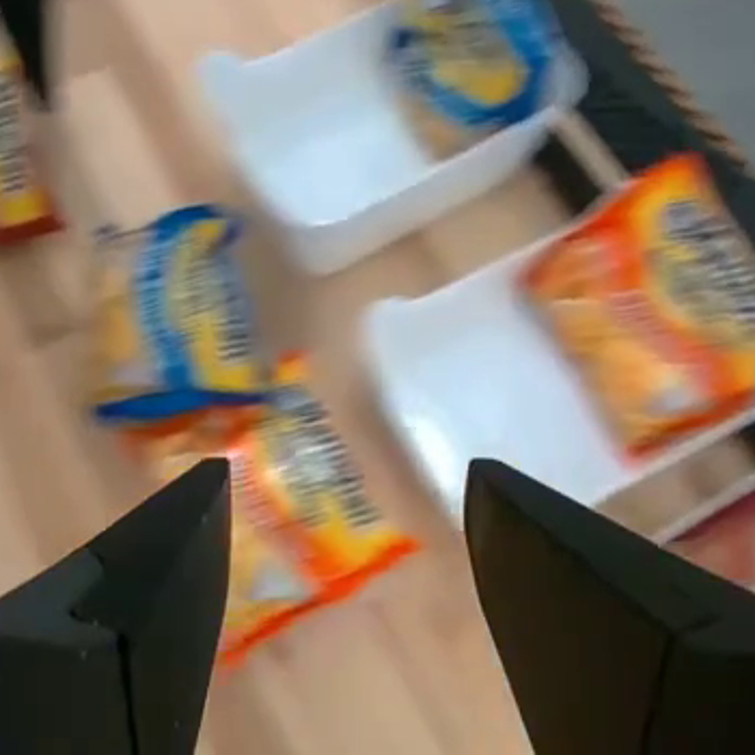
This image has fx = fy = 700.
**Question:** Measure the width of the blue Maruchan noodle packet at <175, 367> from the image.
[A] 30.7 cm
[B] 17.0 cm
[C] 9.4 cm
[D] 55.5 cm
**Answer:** [C] 9.4 cm

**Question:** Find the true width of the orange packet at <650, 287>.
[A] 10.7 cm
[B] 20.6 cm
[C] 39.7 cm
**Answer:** [A] 10.7 cm

